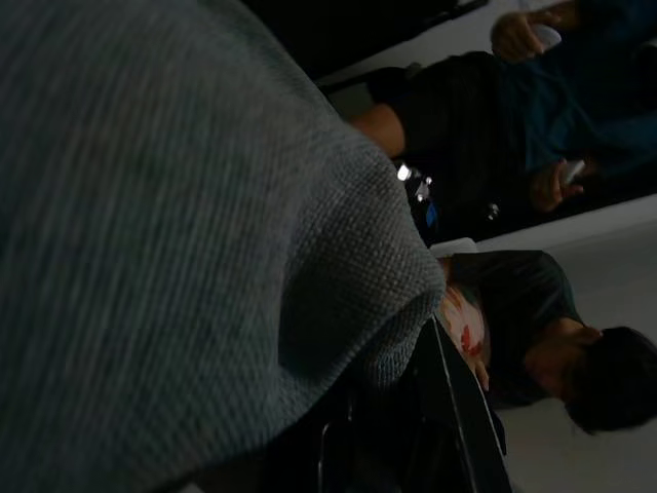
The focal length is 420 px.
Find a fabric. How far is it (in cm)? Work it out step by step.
Pixel: (526, 293)
Edges: (490, 330), (573, 298)
Apparent size = sqrt((573 - 490)**2 + (330 - 298)**2) = 89 px
Actual size ~ 19.7 cm
Depth = focal length * actual size / apparent size = 420 * 19.7 / 89 = 93.0 cm
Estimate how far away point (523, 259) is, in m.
0.93
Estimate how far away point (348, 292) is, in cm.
6.3
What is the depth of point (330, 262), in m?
0.07
